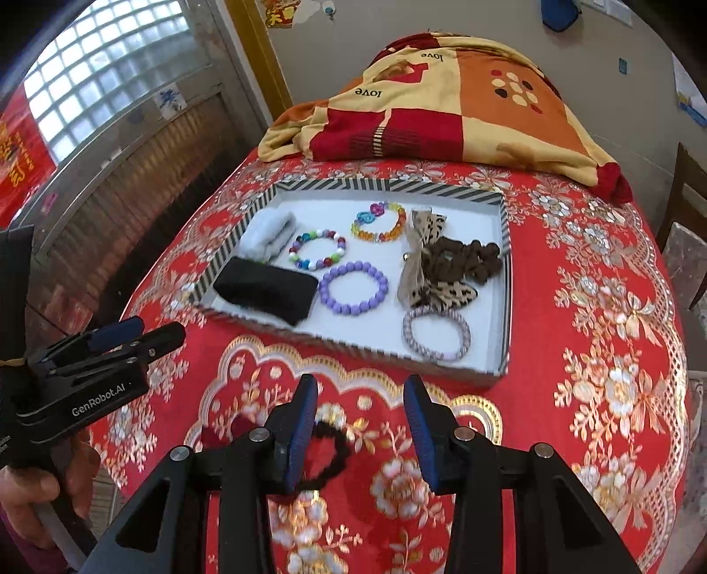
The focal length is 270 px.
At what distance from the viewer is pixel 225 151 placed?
604 millimetres

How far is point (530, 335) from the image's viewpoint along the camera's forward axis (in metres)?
0.216

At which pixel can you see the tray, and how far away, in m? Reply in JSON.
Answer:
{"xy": [506, 247], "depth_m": 0.238}

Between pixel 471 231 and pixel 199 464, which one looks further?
pixel 471 231

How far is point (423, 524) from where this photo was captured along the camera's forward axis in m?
0.157

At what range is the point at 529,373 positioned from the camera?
0.654 feet

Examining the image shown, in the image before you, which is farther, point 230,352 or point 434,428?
point 230,352

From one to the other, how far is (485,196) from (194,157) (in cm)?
67.2

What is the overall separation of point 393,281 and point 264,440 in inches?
8.82

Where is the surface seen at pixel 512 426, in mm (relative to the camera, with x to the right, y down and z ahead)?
(127, 92, 181)

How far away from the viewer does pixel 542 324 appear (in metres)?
0.218

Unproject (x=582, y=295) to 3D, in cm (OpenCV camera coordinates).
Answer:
(24.8, -1.9, 22.1)

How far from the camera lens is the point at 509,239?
0.761 ft

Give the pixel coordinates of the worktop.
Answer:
[596,353]

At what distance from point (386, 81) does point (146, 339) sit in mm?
590

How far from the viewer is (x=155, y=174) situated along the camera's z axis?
1.449ft

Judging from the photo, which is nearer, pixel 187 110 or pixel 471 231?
pixel 471 231

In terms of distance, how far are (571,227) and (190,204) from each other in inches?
31.09

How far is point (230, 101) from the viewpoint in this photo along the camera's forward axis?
1.770ft
